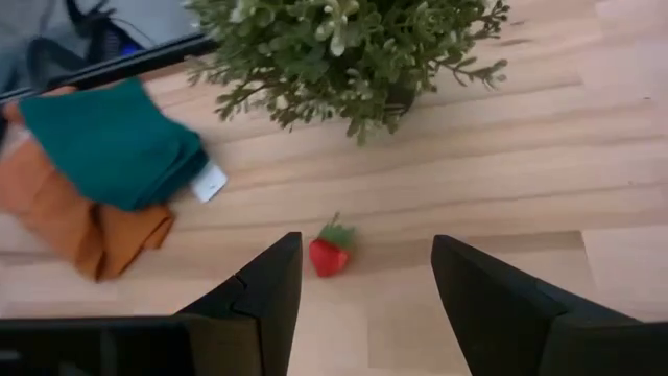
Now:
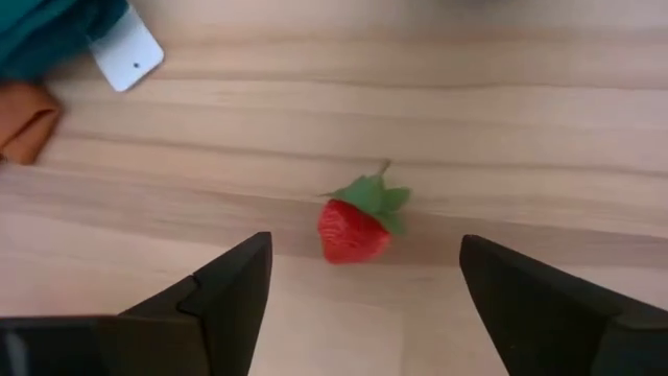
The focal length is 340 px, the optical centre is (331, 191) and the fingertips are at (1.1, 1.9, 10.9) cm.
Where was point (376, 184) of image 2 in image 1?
[336, 227]
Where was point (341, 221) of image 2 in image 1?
[319, 251]
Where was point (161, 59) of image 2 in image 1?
[225, 181]
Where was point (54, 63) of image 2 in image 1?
[173, 192]
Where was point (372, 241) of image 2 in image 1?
[336, 259]
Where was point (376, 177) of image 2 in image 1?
[335, 223]
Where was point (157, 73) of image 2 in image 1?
[224, 189]
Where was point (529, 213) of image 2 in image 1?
[429, 232]
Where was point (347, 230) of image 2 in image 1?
[322, 254]
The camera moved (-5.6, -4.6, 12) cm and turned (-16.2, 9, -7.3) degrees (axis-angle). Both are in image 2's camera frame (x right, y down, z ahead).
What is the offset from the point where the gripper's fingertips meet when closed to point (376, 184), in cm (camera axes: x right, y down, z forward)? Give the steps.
Same point in image 1: (336, 227)
Lens distortion: small
With the camera's turn undone = (336, 227) rotated by (16.2, -9, 7.3) degrees = (283, 127)
Parallax in x = 283 − 376 = -93 px
Pixels from centre = 283 − 331 = -48 px
Depth = (focal length × move right − pixels from centre × move ahead) ÷ parallax = (340 × (-5.6) − (-48) × 12) ÷ (-93) = (-1904 − (-576)) ÷ (-93) = -1328 ÷ (-93) = 14.3 cm
Right of the camera = (x − centre x) × depth ÷ focal length = (376 − 331) × 14.3 ÷ 340 = 1.9 cm
Down from the camera = (y − centre y) × depth ÷ focal length = (184 − 191) × 14.3 ÷ 340 = -0.3 cm
From the fingertips = (right, down, depth) − fingertips = (1.9, -0.3, 14.3) − (1.1, 1.9, 10.9) = (0.8, -2.2, 3.4) cm
Is that point where the fingertips would close? no
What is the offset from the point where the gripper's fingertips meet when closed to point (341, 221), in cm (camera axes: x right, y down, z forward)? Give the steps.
Same point in image 1: (319, 251)
Lens distortion: small
With the camera's turn undone = (319, 251) rotated by (16.2, -9, 7.3) degrees = (263, 149)
Parallax in x = 263 − 341 = -78 px
Pixels from centre = 263 − 331 = -68 px
Depth = (focal length × move right − pixels from centre × move ahead) ÷ parallax = (340 × (-5.6) − (-68) × 12) ÷ (-78) = (-1904 − (-816)) ÷ (-78) = -1088 ÷ (-78) = 13.9 cm
Right of the camera = (x − centre x) × depth ÷ focal length = (341 − 331) × 13.9 ÷ 340 = 0.4 cm
Down from the camera = (y − centre y) × depth ÷ focal length = (221 − 191) × 13.9 ÷ 340 = 1.2 cm
From the fingertips = (right, down, depth) − fingertips = (0.4, 1.2, 13.9) − (1.1, 1.9, 10.9) = (-0.7, -0.7, 3.0) cm
Is that point where the fingertips would close? no
